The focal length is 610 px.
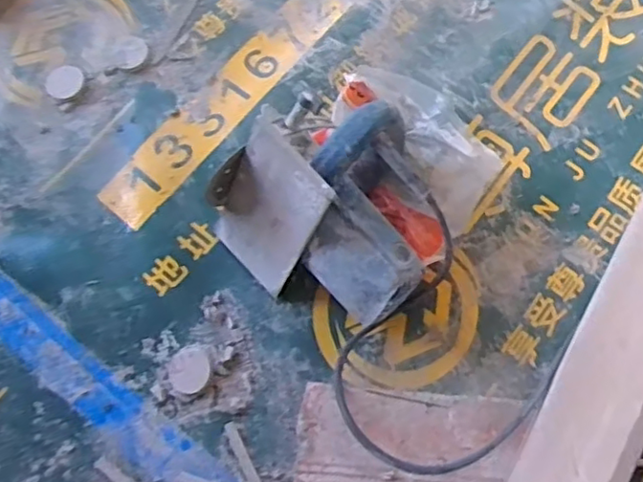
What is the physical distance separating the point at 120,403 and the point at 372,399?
0.250 metres

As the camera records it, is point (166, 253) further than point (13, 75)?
No

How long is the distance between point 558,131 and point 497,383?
27.7cm

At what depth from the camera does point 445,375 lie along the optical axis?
1.946 ft

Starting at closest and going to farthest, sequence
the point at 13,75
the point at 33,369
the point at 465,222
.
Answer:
the point at 465,222 → the point at 33,369 → the point at 13,75

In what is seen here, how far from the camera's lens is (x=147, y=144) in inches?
27.39

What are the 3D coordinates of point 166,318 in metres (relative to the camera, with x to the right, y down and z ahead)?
(-0.147, 0.074, 0.649)

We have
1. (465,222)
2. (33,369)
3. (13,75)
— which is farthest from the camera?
(13,75)

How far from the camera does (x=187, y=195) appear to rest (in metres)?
0.682

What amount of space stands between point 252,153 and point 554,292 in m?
0.323

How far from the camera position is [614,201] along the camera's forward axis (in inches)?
23.52

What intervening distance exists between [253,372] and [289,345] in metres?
0.042

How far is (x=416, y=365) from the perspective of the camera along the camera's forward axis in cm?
60.2

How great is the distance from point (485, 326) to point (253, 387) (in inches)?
9.17

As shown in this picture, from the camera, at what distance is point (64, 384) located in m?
0.660

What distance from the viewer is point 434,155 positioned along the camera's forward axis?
599 millimetres

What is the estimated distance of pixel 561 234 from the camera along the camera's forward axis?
1.976ft

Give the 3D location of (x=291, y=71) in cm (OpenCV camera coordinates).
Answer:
(-2.9, -19.3, 69.0)

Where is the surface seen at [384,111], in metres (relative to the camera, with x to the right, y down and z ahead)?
(0.057, -0.114, 0.521)

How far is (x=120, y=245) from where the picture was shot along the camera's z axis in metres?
0.677

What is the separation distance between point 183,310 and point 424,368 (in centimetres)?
24.6
